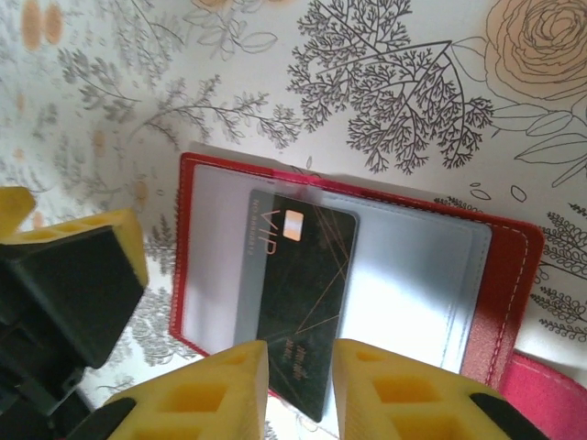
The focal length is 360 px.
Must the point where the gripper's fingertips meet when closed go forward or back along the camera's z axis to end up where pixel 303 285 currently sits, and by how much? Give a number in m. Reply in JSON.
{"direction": "forward", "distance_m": 0.049}

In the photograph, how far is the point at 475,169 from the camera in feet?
0.37

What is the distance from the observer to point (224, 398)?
6.4 cm

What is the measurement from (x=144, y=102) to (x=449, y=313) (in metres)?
0.19

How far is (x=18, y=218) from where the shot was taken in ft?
0.71

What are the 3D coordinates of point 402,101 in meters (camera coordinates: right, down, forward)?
(0.037, -0.041, 0.124)

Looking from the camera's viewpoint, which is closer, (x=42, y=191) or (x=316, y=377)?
(x=316, y=377)

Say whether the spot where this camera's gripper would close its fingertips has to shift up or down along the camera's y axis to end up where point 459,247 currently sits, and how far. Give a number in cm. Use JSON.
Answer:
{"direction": "up", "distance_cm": 2.7}

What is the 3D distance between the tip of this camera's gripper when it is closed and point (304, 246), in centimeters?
5.3

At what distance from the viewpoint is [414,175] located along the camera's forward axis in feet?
0.41

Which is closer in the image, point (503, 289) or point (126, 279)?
point (503, 289)

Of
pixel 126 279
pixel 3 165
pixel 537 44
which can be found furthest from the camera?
pixel 3 165

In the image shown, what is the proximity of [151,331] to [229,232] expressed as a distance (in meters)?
0.11

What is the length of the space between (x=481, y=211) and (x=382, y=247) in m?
0.03

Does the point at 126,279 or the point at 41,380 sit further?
the point at 126,279

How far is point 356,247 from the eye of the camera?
0.425ft

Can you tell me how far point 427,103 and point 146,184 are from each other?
167mm

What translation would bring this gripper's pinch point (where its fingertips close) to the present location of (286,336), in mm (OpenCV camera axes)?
(-5, 14, 58)

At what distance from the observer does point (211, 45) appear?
17.3cm

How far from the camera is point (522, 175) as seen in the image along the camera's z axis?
10.6 cm

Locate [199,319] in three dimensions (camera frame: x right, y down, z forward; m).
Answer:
(-0.050, 0.052, 0.186)

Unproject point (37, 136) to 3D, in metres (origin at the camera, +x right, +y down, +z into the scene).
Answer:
(-0.220, -0.071, 0.301)

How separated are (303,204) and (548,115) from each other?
0.272 feet

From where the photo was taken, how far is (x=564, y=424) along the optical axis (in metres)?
0.10

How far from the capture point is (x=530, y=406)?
4.25 inches

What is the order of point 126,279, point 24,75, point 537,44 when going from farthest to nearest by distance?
point 24,75 > point 126,279 > point 537,44

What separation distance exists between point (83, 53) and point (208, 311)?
7.90 inches
